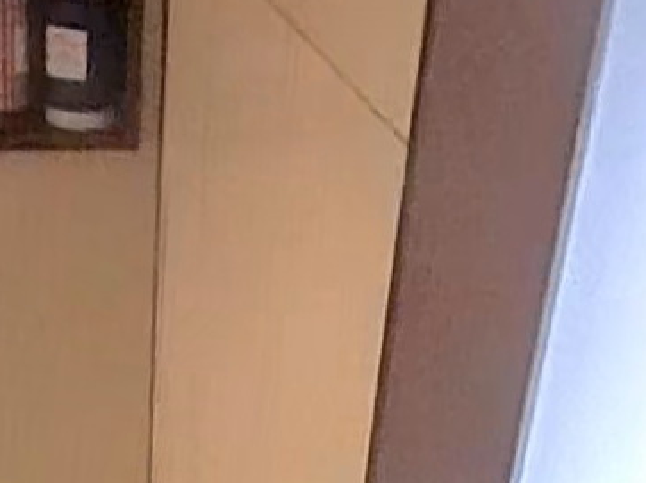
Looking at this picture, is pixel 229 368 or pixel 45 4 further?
pixel 229 368

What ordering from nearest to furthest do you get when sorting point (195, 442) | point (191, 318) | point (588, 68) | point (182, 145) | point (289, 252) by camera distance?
point (588, 68), point (182, 145), point (289, 252), point (191, 318), point (195, 442)

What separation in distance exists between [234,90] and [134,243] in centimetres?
17.0

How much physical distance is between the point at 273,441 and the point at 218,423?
8.4 cm

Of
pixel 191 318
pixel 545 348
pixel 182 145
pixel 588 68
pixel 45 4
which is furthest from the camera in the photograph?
pixel 191 318

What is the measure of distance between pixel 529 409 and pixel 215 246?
0.896 meters

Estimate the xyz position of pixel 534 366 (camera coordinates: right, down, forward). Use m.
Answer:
(0.093, 0.055, 0.518)

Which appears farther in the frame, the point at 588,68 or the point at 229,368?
the point at 229,368

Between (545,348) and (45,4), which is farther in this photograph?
(45,4)

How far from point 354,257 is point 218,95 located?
30.7 centimetres

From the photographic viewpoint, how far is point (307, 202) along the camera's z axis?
49.95 inches

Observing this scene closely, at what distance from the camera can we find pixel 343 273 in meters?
1.392

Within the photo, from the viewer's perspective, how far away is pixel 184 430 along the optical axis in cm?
167.9

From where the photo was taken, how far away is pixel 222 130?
3.907ft

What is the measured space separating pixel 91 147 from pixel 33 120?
0.058 m

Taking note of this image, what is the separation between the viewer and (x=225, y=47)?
1029 mm

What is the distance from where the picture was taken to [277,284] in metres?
1.452

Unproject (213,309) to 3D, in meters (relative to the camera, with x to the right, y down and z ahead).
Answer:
(-0.139, 0.086, 1.513)

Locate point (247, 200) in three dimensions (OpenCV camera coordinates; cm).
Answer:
(-8.2, -4.4, 129.5)

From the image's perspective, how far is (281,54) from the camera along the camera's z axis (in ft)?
3.246

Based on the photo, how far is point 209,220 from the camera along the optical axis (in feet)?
4.462

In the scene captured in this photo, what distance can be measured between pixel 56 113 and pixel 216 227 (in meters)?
0.372

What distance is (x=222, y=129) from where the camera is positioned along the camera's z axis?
1.188 m
